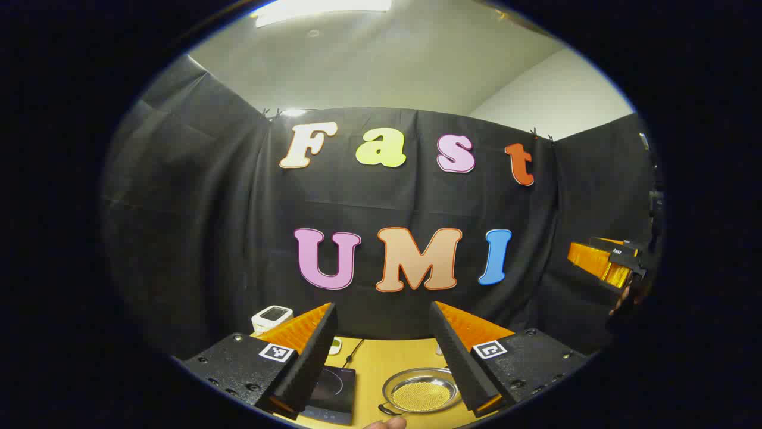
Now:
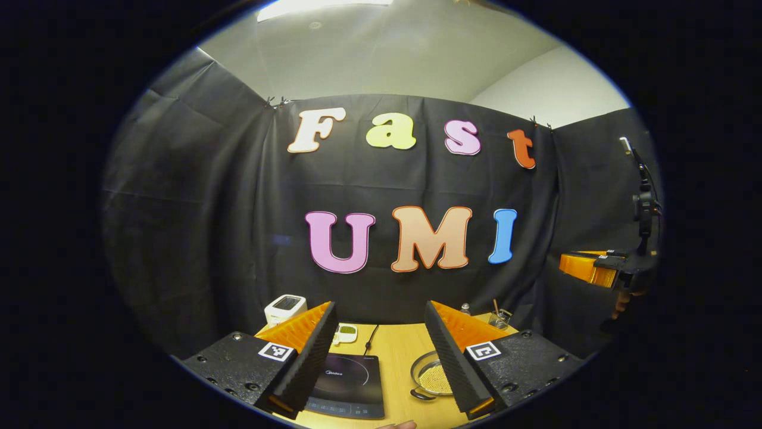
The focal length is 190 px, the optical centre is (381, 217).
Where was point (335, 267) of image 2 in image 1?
[322, 283]
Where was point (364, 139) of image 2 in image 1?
[353, 156]
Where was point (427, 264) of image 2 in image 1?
[413, 285]
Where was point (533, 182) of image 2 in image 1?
[530, 199]
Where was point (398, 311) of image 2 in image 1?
[383, 328]
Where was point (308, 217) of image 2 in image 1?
[297, 233]
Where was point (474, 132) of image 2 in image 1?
[468, 148]
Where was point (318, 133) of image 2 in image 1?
[309, 149]
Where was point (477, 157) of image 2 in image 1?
[471, 175]
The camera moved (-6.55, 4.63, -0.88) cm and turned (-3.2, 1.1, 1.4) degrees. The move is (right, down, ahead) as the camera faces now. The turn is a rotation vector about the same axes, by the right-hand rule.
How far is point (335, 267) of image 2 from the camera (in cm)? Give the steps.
Match in image 1: (322, 283)
Lens distortion: too large to triangulate
Estimated depth ≈ 75.4 cm
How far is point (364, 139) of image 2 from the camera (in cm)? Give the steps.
Match in image 1: (353, 156)
Lens distortion: too large to triangulate
Estimated depth ≈ 75.9 cm
